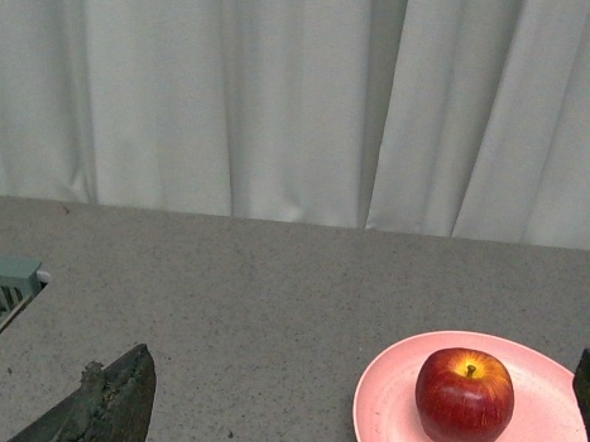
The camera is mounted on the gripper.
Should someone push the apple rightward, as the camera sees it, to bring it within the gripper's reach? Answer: No.
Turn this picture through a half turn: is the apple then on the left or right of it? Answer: Left.
